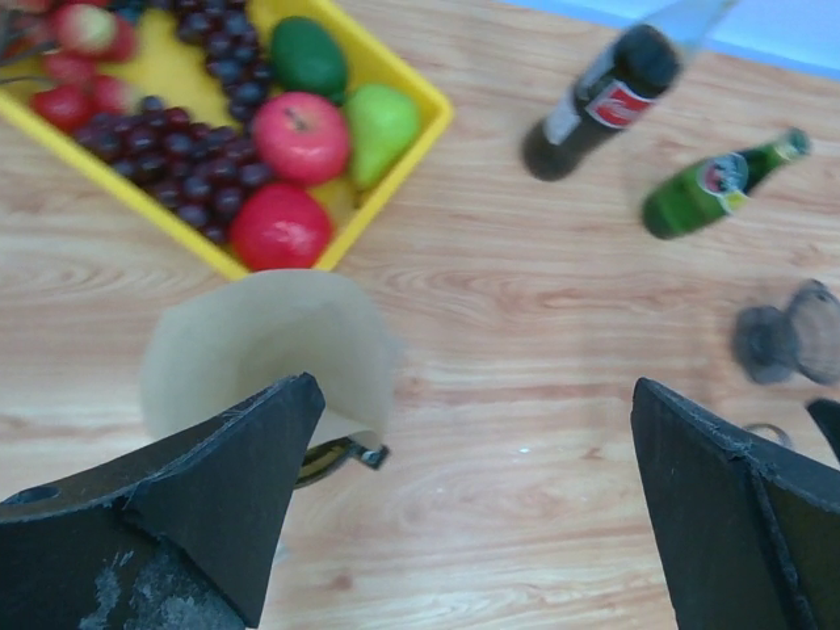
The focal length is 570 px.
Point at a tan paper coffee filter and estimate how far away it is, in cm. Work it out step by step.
Location: (288, 322)
Edges: (147, 350), (395, 363)
Apparent size = √((395 - 147)² + (363 - 350)²) = 248 px
True size ≈ 11.2 cm
Distance = focal length · true size / apparent size = 570 · 11.2 / 248 = 25.7 cm
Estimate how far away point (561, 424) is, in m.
0.563
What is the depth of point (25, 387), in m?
0.414
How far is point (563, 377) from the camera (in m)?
0.574
